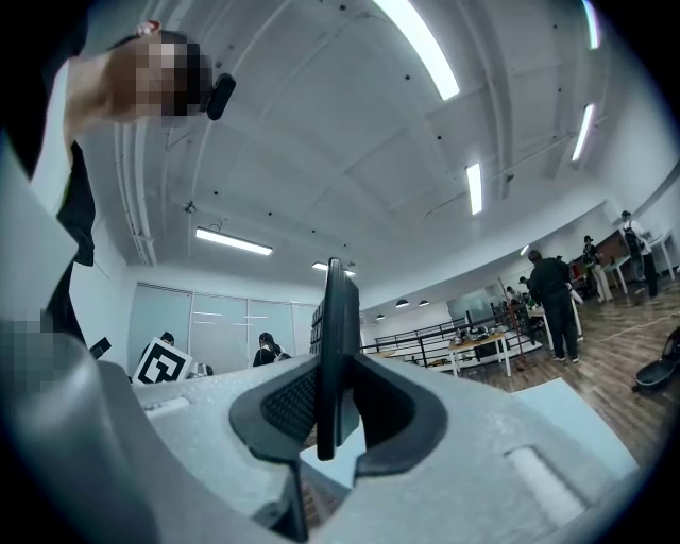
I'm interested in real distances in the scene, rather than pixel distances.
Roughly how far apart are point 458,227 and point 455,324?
19.670 feet

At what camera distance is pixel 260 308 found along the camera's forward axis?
3.183 meters

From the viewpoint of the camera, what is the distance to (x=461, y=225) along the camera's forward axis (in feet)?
11.183

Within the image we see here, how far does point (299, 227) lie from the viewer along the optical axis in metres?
3.364

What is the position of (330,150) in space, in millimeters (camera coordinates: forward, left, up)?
(1982, 170, 1756)

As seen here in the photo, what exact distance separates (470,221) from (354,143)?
3.309m

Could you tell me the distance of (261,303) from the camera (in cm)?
324.3

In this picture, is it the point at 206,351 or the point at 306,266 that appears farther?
the point at 306,266

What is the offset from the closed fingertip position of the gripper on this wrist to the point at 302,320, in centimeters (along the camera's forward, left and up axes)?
(371.7, 99.5, -113.2)

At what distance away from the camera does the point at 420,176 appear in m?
2.516

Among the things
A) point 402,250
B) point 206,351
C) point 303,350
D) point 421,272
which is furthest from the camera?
point 402,250

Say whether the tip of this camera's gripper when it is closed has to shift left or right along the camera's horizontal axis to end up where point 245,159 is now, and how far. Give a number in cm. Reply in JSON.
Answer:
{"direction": "left", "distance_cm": 138.3}

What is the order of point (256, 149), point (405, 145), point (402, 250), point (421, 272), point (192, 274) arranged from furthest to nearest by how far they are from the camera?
point (402, 250)
point (421, 272)
point (192, 274)
point (405, 145)
point (256, 149)

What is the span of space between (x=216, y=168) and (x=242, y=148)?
1.807ft

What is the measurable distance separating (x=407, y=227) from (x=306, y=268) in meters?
2.958

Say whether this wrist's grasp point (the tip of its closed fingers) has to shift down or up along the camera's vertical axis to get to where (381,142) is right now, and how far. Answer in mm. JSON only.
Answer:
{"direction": "up", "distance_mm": 1940}

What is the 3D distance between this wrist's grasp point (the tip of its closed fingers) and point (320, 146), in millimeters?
2581

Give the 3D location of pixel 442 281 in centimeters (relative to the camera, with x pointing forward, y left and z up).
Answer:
(355.8, -243.3, -20.8)

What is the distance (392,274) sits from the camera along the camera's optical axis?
14.876 ft

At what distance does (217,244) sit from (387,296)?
14.727 feet

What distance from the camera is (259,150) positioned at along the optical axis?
1.762 metres

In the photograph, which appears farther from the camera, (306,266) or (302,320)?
(306,266)

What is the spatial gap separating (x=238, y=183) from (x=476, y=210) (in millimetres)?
3948

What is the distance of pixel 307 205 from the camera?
2.864m

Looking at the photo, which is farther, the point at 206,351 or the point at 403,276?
the point at 403,276

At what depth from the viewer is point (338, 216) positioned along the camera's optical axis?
3.256 meters

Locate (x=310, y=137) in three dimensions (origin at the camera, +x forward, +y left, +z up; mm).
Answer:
(1764, 429, 1812)
